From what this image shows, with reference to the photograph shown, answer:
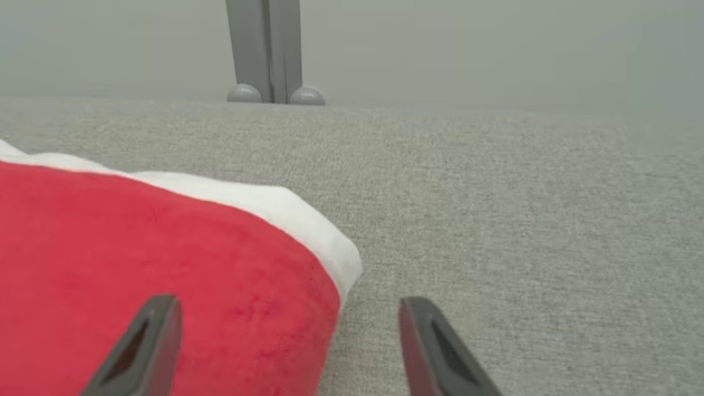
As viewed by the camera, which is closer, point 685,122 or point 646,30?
point 685,122

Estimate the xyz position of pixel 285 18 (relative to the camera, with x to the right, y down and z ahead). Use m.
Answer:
(-0.070, -0.182, 0.587)

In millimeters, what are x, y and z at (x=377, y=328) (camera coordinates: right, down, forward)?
(8, 43, 180)

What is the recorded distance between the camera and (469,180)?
0.841ft

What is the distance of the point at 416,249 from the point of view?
0.701 feet

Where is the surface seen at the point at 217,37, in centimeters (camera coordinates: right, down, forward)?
(-14.4, -17.0, 59.6)

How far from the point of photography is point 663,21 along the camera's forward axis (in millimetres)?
567

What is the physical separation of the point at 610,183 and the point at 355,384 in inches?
6.23

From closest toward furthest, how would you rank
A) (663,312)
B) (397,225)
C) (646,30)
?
(663,312) < (397,225) < (646,30)

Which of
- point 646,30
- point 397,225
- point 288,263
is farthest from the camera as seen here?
point 646,30

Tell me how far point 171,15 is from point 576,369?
0.542 m

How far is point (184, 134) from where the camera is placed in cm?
28.8

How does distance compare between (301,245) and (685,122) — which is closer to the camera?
(301,245)

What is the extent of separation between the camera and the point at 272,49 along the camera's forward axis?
0.608 meters

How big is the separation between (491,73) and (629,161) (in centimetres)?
34.5

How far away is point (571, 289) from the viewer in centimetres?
20.1

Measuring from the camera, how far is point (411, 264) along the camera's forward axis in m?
0.207

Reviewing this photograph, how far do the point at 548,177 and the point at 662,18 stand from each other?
393mm

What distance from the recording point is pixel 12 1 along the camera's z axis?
1.905ft

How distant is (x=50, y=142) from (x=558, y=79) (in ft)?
1.623

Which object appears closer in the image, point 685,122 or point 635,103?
point 685,122

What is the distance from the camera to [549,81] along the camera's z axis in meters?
0.607

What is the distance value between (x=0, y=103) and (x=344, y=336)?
29.4 cm
